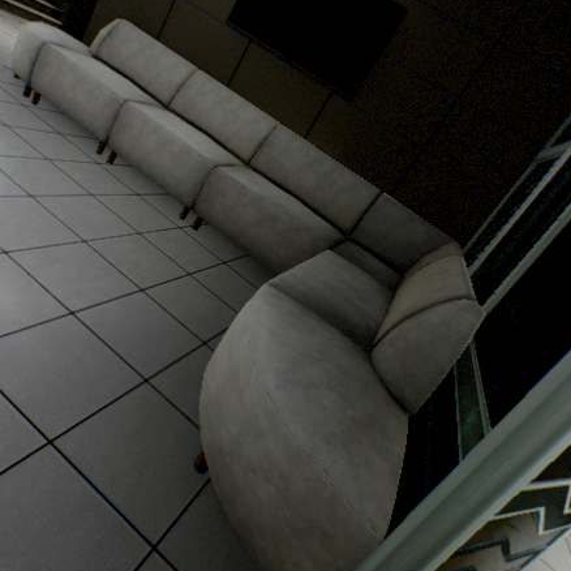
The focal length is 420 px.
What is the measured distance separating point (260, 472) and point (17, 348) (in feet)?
3.67

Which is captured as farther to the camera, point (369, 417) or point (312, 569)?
point (369, 417)

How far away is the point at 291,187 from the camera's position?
3.81m

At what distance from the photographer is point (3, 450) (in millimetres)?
1414

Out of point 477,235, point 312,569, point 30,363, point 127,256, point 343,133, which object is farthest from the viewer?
point 343,133

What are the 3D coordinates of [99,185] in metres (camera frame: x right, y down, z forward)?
(-1.50, -0.82, 3.32)

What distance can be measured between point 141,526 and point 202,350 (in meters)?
1.00

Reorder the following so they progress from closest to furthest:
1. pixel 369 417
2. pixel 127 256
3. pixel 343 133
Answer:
pixel 369 417 < pixel 127 256 < pixel 343 133

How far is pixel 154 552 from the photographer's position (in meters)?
1.43

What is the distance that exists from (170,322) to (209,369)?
0.69 metres

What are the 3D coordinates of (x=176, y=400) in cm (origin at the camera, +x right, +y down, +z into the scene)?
(-50, 51, 198)

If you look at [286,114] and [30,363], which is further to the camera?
[286,114]

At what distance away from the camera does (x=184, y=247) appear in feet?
10.7

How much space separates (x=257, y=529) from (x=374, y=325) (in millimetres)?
1202

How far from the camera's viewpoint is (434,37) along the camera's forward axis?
337cm

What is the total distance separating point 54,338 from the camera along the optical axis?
6.16ft

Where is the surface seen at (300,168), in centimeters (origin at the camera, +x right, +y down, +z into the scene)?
(14, -110, 379)

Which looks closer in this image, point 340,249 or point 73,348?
point 73,348

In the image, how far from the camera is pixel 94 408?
5.62 ft

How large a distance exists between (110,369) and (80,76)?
3073 mm

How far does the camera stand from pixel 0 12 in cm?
644

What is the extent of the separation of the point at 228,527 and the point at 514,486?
42.8 inches

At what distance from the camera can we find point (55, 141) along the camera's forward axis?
355cm
